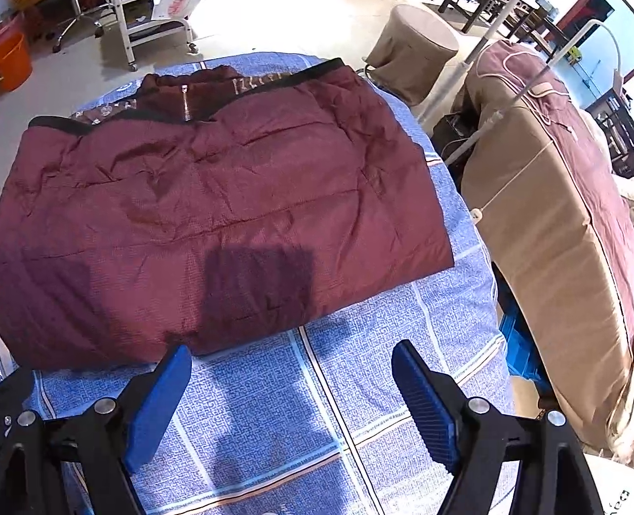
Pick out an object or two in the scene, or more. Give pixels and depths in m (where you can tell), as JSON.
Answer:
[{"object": "maroon cover", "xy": [606, 197]}, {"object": "round pouffe", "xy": [415, 51], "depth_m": 0.981}, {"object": "orange bucket", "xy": [8, 60]}]

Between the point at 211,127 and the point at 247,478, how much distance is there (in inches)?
14.99

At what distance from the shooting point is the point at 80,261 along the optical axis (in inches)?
7.74

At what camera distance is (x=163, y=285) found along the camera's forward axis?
225 mm

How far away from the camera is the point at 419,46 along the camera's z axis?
94.5 centimetres

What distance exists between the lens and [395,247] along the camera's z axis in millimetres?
294

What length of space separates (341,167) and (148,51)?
1.544 metres

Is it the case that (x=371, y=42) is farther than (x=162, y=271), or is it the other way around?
(x=371, y=42)

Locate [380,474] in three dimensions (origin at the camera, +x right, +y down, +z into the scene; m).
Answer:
(0.085, 0.265, 0.296)

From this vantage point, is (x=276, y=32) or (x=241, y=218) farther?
(x=276, y=32)

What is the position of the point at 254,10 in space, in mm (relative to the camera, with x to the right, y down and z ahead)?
(-354, -1558, 1398)

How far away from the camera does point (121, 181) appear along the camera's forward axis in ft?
0.774

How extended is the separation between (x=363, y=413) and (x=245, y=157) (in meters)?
0.304

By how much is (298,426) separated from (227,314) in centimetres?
15.6

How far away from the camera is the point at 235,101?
0.987 ft

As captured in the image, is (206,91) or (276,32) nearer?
(206,91)

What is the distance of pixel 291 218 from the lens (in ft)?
0.892

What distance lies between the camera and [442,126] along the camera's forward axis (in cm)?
113.3
